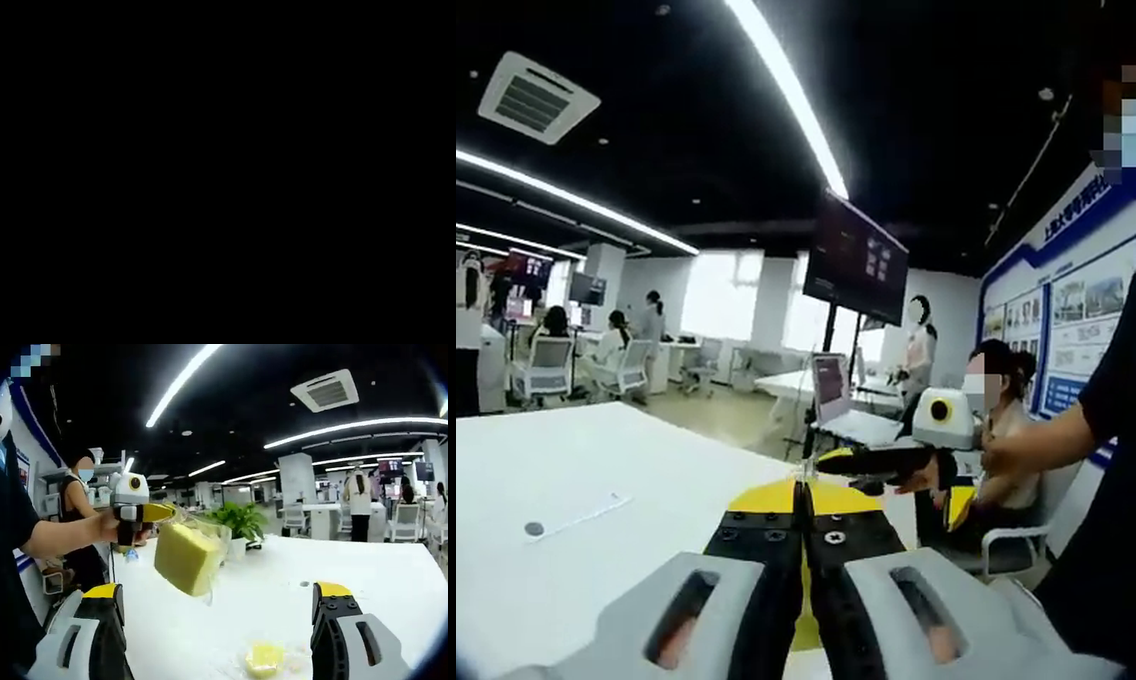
the potted green plant at pixel <238, 520> depth value (m)	0.81
estimated depth of the surface at <180, 443> (m)	3.83
estimated 3D distance, the surface at <175, 429> to the potted green plant at pixel <238, 520> (m)	3.20
farther item, the surface at <175, 429> vs the surface at <315, 403>	surface at <175, 429>
range to the surface at <200, 435> (m)	3.55
camera range to the surface at <234, 428> (m)	3.38
depth at the surface at <342, 464> (m)	4.75
range to the surface at <225, 627> (m)	0.35
